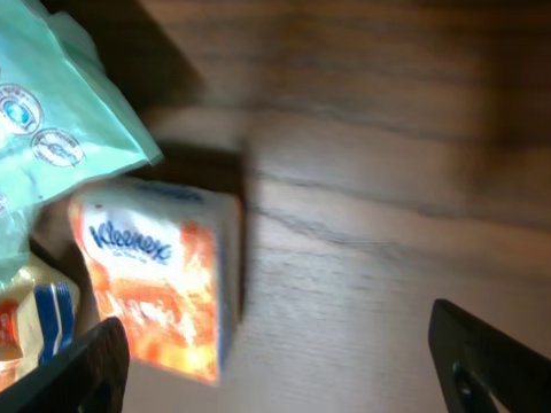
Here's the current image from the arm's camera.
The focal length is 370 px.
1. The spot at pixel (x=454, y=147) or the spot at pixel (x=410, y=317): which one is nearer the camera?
It's the spot at pixel (x=454, y=147).
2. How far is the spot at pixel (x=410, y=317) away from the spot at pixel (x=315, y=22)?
That's roughly 11.1cm.
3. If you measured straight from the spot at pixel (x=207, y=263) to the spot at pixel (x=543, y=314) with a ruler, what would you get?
They're about 11.9cm apart.
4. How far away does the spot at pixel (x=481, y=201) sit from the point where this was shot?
It's roughly 11.8cm from the lens.
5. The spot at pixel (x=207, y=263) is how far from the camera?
Close to 11.6cm.
